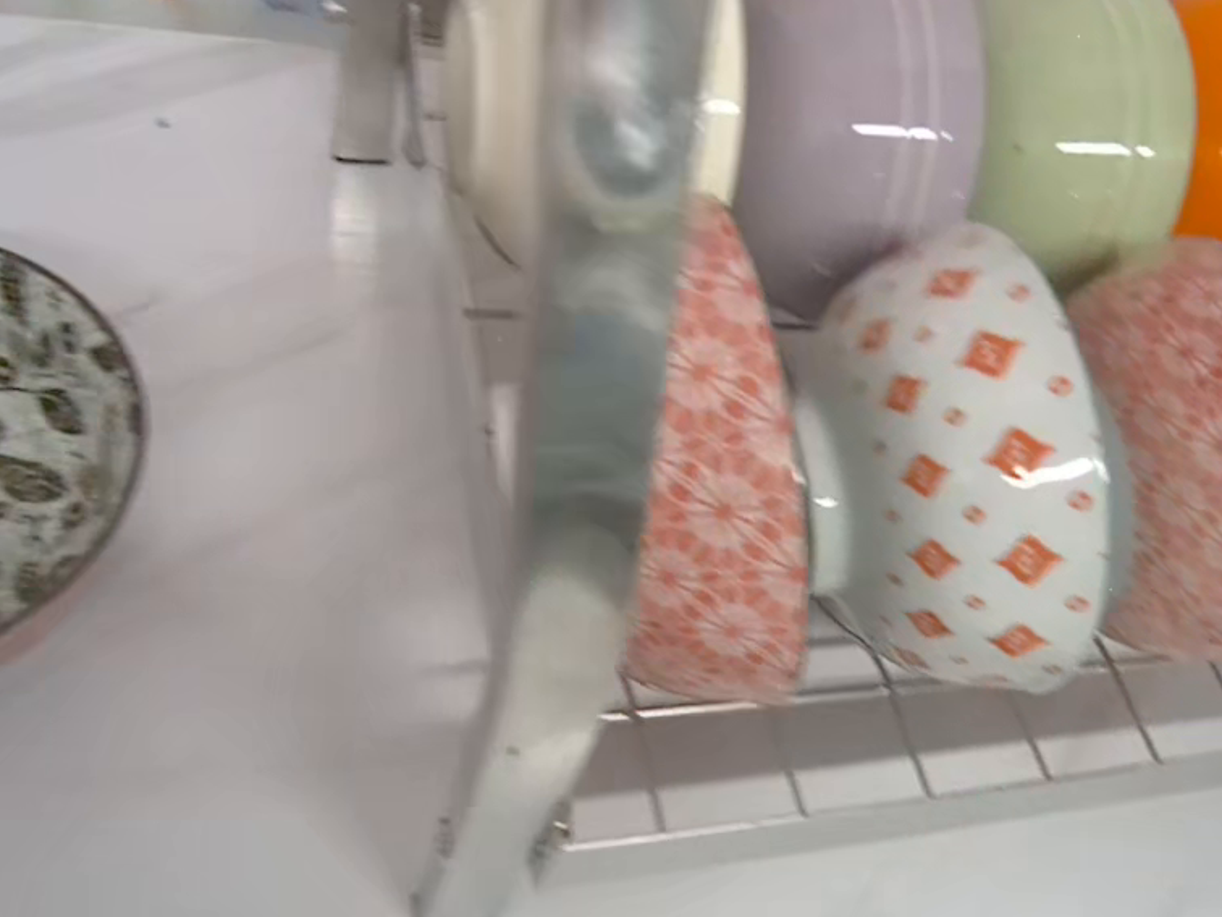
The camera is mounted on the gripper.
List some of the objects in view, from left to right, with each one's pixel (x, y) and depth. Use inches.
1. white red patterned bowl: [721, 597], 8.7 in
2. white red patterned bowl: [957, 424], 9.5 in

